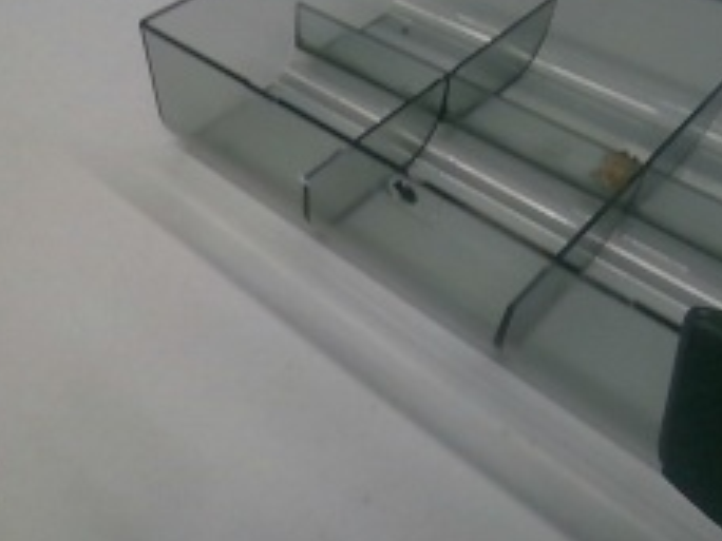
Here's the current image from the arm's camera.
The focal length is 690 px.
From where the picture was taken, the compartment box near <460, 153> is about 21.6 cm away.
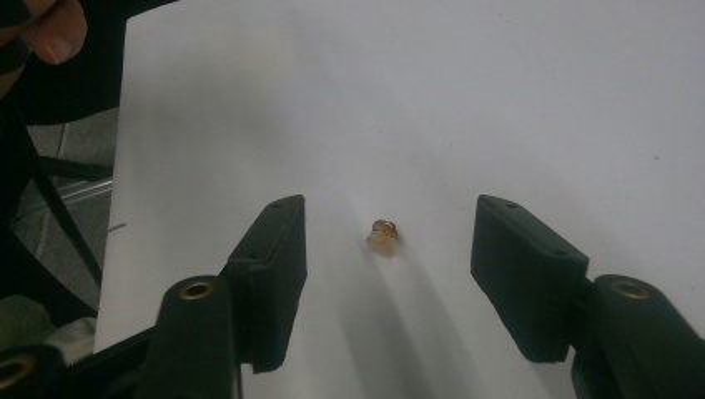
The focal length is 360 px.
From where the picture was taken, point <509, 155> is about 16.2 cm away.
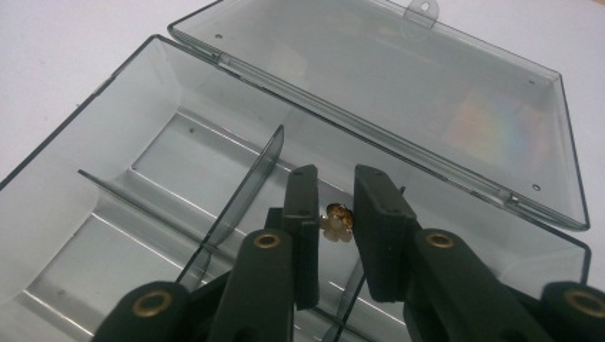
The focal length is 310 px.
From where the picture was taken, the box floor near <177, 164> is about 15.3 cm away.
